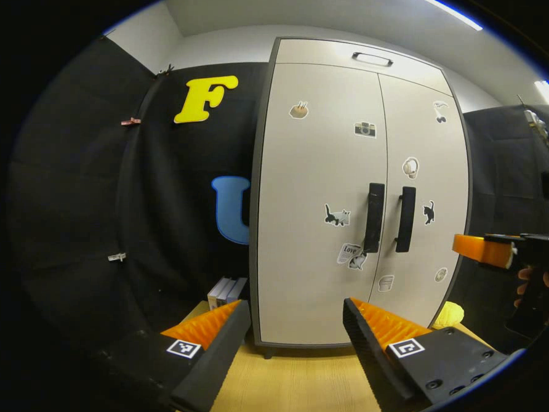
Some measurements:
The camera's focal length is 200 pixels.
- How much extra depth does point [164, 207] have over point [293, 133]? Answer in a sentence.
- Compared with point [293, 133], point [164, 207] is farther from the lens by 16.6 in.
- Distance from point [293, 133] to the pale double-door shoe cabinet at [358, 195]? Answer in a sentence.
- A string stretched from the pale double-door shoe cabinet at [358, 195] to point [293, 133] would measure 7.6 in.
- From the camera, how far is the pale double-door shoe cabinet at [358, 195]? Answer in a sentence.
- In camera coordinates, the pale double-door shoe cabinet at [358, 195] has a depth of 14.4 in.
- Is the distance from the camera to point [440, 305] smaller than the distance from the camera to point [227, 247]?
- yes
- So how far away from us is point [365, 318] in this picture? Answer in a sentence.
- The estimated depth of point [365, 318] from the camera is 3.9 in.
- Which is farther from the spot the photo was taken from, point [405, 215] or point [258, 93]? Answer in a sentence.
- Of point [405, 215] and point [258, 93], the one with the larger depth is point [258, 93].
